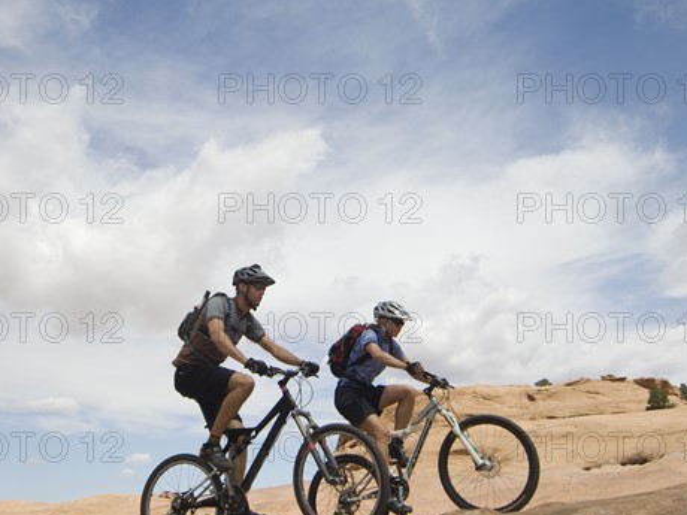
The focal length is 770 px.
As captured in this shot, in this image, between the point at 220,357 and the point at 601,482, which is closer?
the point at 220,357

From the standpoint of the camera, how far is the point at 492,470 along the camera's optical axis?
22.1 feet

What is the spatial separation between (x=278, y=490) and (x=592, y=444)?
10.9 meters

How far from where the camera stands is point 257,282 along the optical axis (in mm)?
7220

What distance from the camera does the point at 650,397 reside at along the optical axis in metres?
31.3

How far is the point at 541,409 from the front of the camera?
31.8m

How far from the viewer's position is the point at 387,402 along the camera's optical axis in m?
7.57

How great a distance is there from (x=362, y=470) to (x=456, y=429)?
977mm

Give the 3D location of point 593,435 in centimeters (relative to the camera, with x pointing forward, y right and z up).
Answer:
(2358, 779, -555)

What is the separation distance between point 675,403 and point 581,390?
4483mm

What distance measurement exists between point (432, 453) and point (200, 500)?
19256mm

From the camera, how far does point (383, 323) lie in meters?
7.73

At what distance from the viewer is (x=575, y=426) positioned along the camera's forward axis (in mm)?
25256

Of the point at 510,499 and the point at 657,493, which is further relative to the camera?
the point at 510,499

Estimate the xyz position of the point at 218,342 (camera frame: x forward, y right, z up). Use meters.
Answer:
(6.81, -1.10, -0.76)

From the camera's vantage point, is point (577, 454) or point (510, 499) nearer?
point (510, 499)

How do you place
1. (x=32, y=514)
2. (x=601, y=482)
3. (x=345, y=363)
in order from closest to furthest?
(x=345, y=363)
(x=601, y=482)
(x=32, y=514)

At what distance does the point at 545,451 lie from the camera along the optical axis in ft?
75.3

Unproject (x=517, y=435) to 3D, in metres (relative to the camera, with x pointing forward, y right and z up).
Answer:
(6.64, 1.52, -1.56)

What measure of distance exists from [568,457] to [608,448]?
1.21m

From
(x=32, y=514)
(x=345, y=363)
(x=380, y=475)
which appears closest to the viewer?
(x=380, y=475)

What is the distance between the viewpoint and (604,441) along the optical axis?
2285 centimetres

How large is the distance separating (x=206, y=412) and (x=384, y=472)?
1870mm
